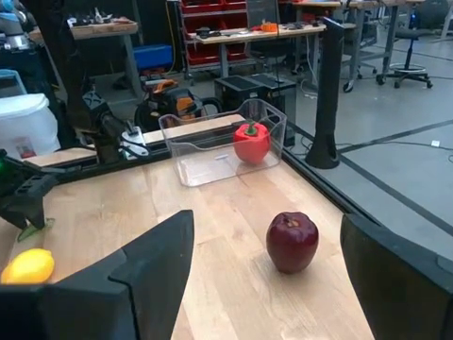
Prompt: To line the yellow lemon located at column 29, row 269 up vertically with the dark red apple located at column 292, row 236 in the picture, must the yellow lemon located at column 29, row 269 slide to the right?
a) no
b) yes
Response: b

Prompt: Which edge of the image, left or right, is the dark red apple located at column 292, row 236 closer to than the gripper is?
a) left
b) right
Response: b

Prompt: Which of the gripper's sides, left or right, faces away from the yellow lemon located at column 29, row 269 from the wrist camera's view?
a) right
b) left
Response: a

